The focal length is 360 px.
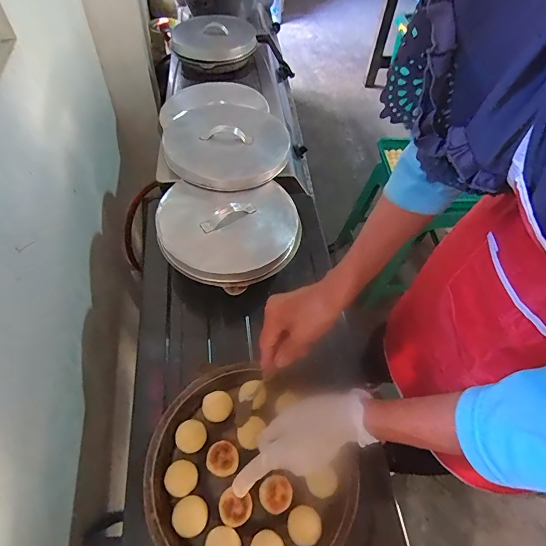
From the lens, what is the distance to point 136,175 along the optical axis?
4.339ft

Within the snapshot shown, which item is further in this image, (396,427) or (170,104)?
(170,104)

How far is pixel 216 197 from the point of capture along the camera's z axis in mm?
681

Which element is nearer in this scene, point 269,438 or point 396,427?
point 396,427

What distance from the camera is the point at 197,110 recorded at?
0.782 m

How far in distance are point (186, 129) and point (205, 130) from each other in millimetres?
39

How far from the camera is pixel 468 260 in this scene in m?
0.498

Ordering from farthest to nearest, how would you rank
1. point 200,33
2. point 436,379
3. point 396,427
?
point 200,33 → point 436,379 → point 396,427

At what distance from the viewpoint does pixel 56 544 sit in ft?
1.711

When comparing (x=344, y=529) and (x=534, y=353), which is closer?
(x=534, y=353)

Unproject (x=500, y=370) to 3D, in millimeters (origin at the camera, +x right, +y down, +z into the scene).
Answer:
(284, 122, 446)

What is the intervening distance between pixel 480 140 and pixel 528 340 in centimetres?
25.3

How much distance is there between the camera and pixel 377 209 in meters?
0.425

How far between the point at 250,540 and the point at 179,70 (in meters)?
1.199

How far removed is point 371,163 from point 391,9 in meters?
0.845

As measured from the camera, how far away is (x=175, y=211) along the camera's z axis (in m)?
0.644

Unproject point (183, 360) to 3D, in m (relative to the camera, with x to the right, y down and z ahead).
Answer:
(-0.156, 0.153, 0.623)

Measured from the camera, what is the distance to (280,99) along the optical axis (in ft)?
3.838

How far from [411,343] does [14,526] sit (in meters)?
0.674

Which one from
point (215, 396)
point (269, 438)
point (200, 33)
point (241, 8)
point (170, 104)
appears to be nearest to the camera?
point (269, 438)

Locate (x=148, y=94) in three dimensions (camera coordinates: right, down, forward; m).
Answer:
(-0.464, -0.665, 1.330)

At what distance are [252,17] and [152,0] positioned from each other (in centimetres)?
127.8

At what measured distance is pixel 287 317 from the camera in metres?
0.401
